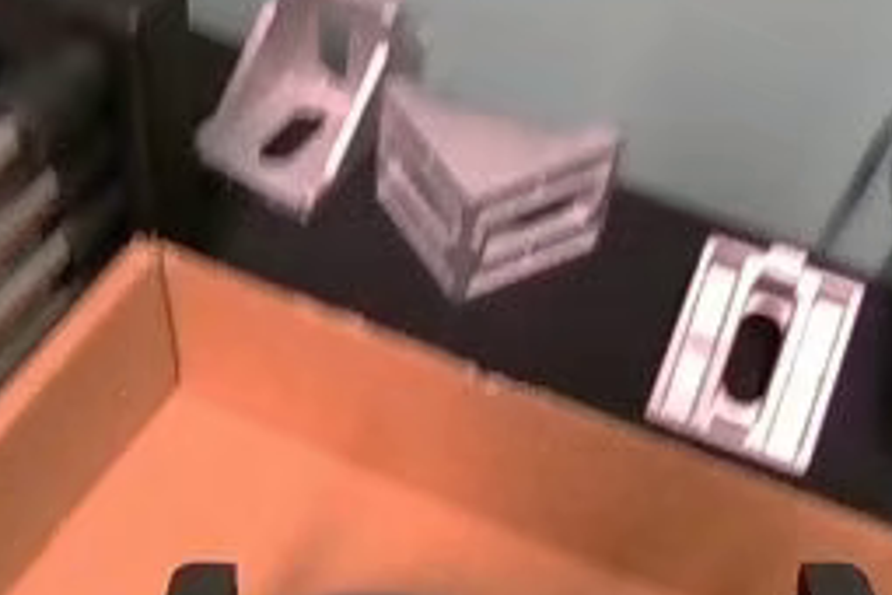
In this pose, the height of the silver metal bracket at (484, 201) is 1.0 inches.
